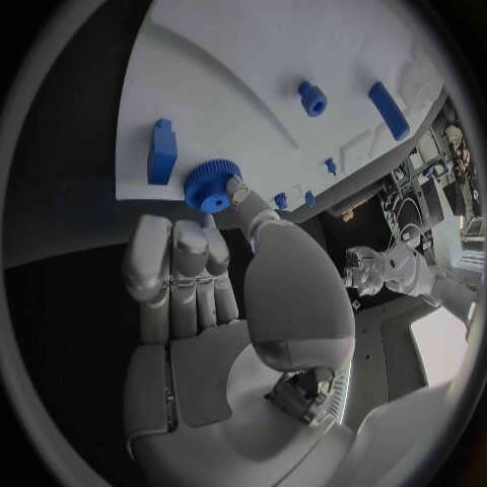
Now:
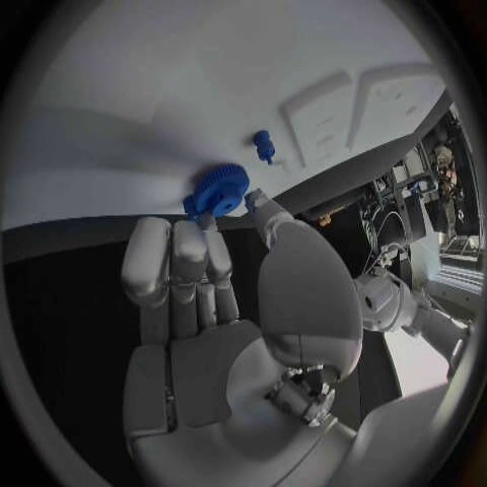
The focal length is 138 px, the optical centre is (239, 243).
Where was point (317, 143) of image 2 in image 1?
[353, 158]
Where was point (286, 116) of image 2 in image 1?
[342, 149]
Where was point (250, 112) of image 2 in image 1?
[329, 148]
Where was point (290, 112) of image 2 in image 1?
[345, 147]
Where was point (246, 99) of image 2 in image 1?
[330, 144]
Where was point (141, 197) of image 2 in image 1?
[257, 189]
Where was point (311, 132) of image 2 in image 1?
[351, 154]
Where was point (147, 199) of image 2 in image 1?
[259, 191]
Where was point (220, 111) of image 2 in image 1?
[320, 148]
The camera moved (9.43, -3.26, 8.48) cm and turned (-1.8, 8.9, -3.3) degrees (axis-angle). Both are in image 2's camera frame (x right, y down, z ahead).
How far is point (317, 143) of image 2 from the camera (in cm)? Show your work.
Match in image 1: (353, 158)
Lens distortion: too large to triangulate
Depth by eye: about 10.8 cm
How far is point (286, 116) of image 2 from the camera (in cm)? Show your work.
Match in image 1: (342, 149)
Lens distortion: too large to triangulate
Depth by eye: about 7.6 cm
